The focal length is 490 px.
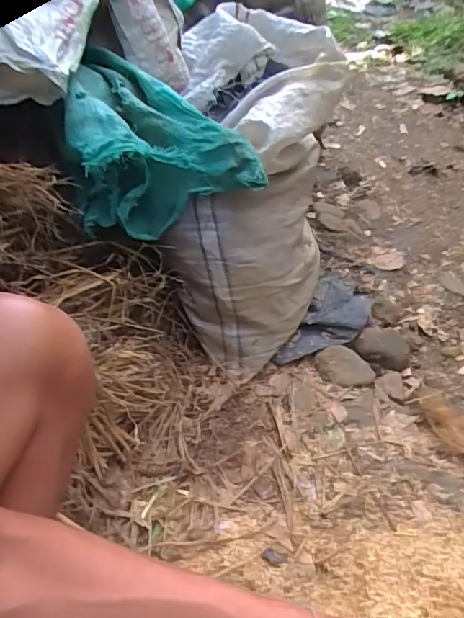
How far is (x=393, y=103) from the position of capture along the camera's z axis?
1.721 metres

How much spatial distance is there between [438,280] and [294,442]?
0.517 m

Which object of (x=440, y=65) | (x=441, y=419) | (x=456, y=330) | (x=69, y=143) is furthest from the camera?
(x=440, y=65)

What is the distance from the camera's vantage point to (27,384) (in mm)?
393

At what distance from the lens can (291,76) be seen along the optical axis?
79.3 centimetres

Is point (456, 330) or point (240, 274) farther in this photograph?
point (456, 330)

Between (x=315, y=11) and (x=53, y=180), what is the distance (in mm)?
760

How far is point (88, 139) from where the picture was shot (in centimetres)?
68.1

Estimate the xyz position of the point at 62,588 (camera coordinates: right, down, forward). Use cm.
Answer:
(-12.3, 20.3, 35.9)

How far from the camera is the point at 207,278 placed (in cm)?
77.3

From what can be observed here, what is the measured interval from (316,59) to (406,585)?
30.60 inches

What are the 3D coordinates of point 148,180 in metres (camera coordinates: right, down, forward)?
(-0.124, -0.190, 0.730)

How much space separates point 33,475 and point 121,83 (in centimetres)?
61.1

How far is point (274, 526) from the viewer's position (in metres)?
0.682

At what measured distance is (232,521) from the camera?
2.230 ft

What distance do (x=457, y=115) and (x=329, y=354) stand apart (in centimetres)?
119.3

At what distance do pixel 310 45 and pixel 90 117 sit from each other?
390mm

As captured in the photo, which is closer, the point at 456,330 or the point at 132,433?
the point at 132,433

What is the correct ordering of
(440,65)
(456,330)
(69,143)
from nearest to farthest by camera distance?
(69,143) → (456,330) → (440,65)

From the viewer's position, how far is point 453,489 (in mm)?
721

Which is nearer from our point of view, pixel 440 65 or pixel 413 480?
pixel 413 480

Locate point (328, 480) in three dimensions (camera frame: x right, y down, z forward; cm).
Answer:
(14.3, 25.5, 73.3)

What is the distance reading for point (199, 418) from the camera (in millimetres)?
779
